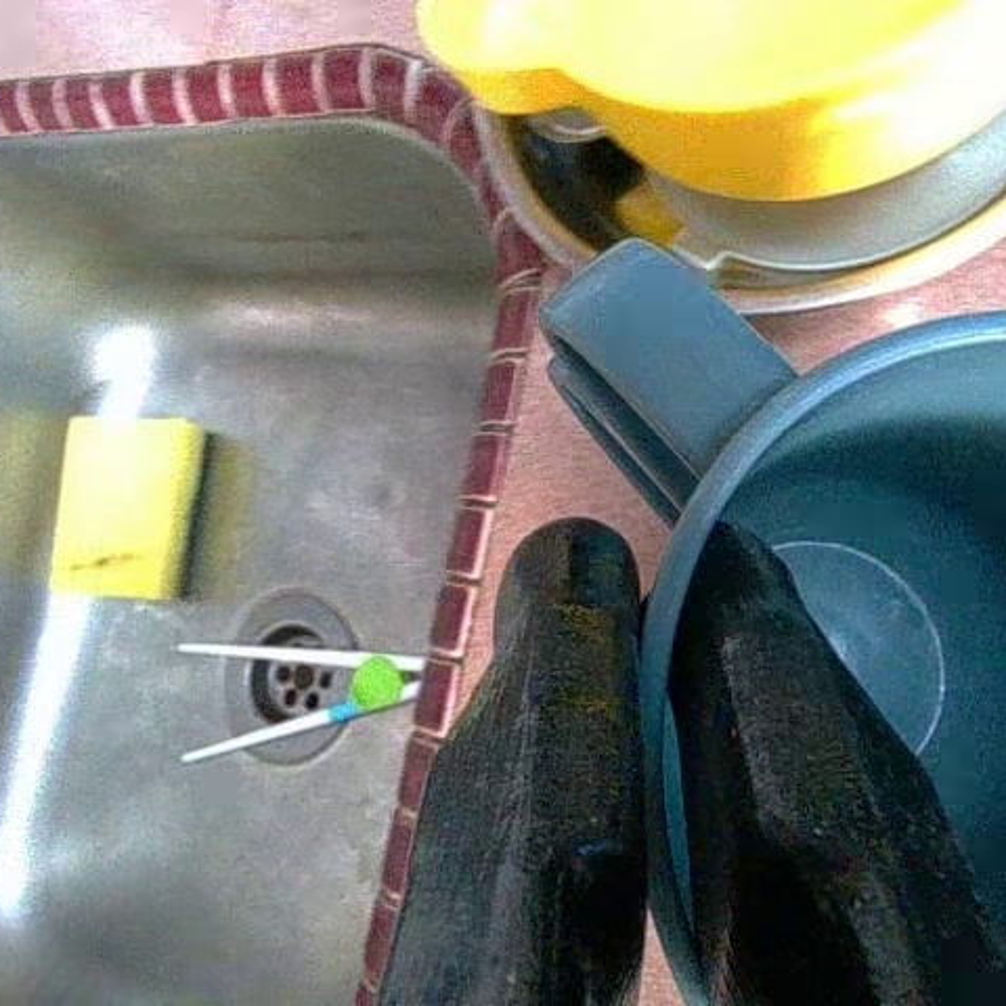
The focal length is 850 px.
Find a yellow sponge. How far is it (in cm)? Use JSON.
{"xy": [133, 470], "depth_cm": 44.0}
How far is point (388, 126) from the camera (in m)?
0.265
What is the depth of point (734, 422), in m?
0.095
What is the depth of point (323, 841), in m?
0.392
